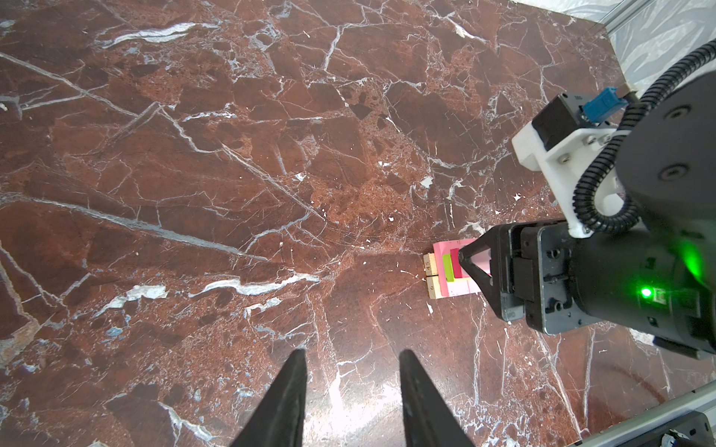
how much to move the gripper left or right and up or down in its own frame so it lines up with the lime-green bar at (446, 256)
Right: 10.6cm / down: 7.6cm.
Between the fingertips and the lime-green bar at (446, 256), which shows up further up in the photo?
The lime-green bar at (446, 256).
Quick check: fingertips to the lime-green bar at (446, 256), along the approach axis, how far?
~18.1cm.
